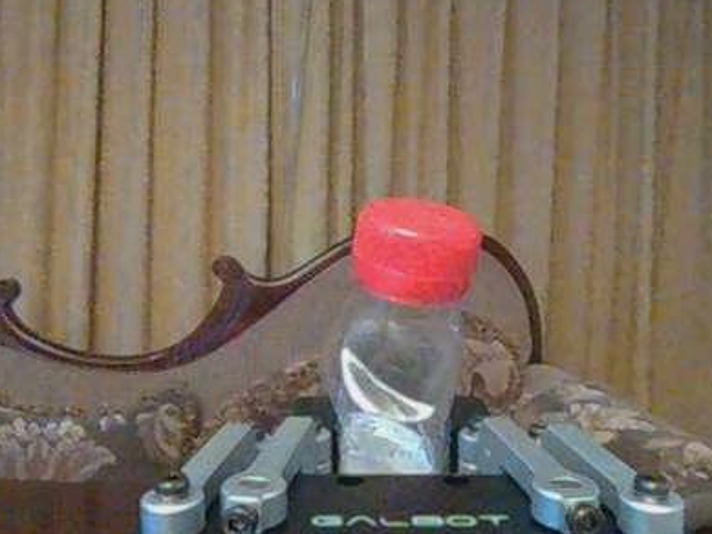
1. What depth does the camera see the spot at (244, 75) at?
2.29 m
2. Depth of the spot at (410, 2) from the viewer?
2.36 m
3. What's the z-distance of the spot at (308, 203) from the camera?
2.33 m
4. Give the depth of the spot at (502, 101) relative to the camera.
2.39 m
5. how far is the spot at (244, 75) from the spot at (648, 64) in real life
1.36 m
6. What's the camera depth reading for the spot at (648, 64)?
2.41 m
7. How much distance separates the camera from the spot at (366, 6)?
2.34 m
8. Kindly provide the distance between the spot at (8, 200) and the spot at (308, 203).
0.96 m
